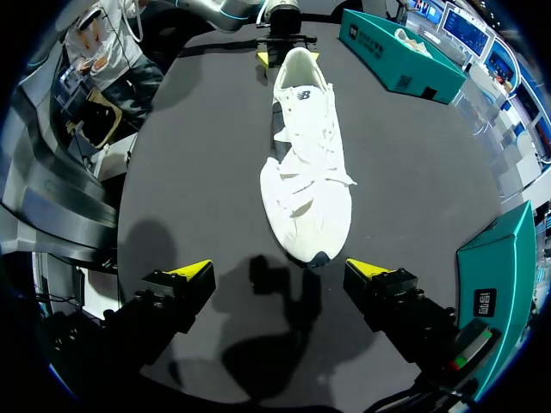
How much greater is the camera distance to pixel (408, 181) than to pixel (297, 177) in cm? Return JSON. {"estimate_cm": 7.5}
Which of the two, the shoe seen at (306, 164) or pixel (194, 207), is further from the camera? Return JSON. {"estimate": "pixel (194, 207)"}
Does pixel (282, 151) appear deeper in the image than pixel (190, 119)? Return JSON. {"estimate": false}
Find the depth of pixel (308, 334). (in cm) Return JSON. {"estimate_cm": 18.6}
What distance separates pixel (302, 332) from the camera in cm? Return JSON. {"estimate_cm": 18.7}
